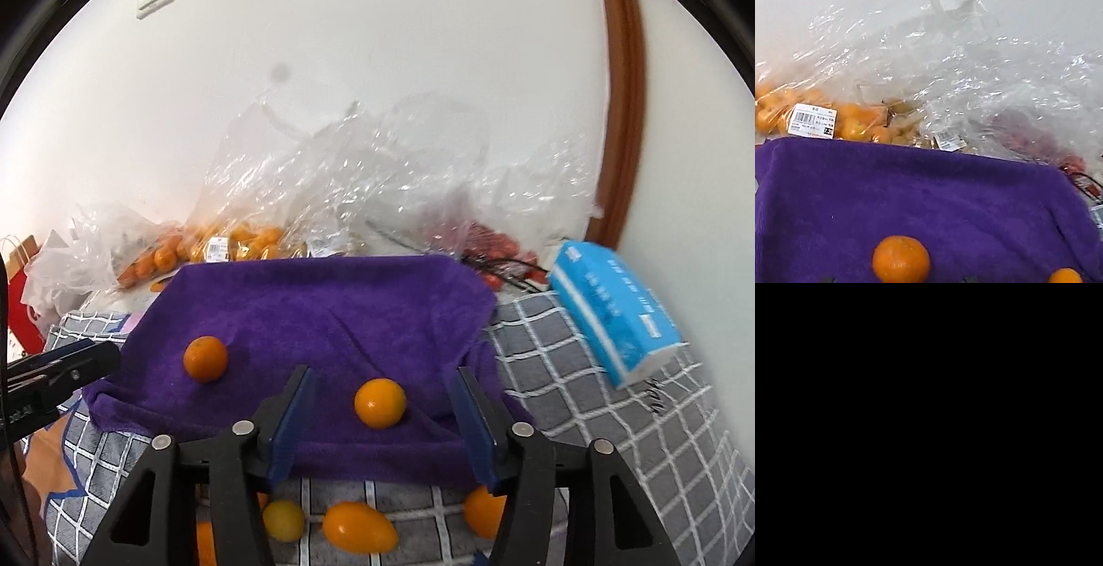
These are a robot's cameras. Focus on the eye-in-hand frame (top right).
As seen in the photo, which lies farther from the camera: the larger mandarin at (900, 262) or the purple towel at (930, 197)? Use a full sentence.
Given the larger mandarin at (900, 262) and the purple towel at (930, 197), the farther one from the lens is the purple towel.
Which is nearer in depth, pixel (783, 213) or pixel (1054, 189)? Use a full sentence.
Looking at pixel (783, 213) and pixel (1054, 189), what sits nearer the lens is pixel (783, 213).
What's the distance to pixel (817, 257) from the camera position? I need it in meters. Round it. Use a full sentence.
From the viewpoint of this photo, pixel (817, 257) is 0.21 m away.
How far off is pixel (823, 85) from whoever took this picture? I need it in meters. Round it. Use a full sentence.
In this image, the depth of pixel (823, 85) is roughly 0.34 m.
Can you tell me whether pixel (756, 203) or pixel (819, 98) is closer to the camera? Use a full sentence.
When pixel (756, 203) and pixel (819, 98) are compared by distance to the camera, the closer is pixel (756, 203).
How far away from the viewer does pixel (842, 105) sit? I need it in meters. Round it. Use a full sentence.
From the viewpoint of this photo, pixel (842, 105) is 0.35 m away.
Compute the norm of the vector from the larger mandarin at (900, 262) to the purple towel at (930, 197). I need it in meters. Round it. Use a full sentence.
As the crow flies, the larger mandarin at (900, 262) to the purple towel at (930, 197) is 0.11 m.
